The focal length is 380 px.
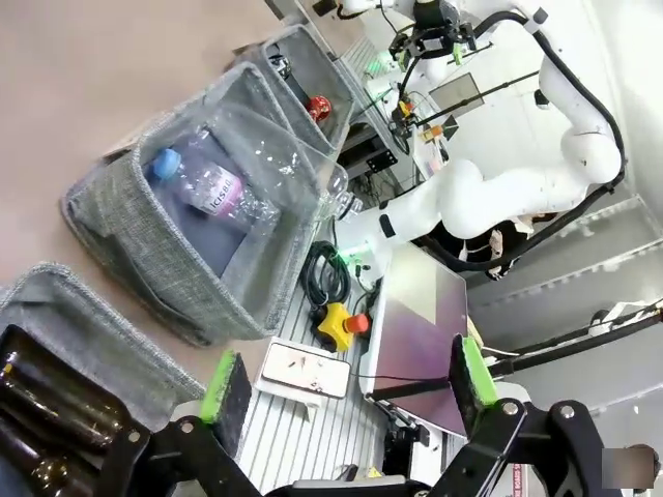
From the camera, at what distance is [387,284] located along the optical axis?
3.432ft

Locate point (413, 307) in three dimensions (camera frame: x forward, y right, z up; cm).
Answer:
(106.9, 23.9, -15.4)

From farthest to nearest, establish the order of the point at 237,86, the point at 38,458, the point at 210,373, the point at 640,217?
1. the point at 640,217
2. the point at 237,86
3. the point at 210,373
4. the point at 38,458

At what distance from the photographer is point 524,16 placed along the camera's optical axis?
0.556 m

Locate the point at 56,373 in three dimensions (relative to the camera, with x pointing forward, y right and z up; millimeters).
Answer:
(205, -194, -84)

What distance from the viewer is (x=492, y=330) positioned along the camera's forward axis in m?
2.933

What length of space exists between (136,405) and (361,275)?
2.399ft

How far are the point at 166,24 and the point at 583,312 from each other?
3.146 meters

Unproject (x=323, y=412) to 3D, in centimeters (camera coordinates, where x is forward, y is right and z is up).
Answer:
(71.5, -1.6, -32.1)

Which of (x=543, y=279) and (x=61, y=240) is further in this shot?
(x=543, y=279)

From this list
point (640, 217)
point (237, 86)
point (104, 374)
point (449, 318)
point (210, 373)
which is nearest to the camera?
point (104, 374)

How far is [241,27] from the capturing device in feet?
2.132

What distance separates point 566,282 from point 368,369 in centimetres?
267.4

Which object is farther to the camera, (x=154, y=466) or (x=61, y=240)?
(x=61, y=240)

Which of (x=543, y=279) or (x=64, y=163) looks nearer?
(x=64, y=163)

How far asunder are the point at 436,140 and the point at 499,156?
134.0cm

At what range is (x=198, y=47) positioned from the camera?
0.518 m

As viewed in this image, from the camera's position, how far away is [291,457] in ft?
1.968

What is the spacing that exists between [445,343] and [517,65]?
268.9cm

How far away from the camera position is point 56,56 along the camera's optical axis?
295 millimetres

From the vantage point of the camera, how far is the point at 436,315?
1.120 m

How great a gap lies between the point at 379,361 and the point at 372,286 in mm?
233

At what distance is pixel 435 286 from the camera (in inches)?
47.79
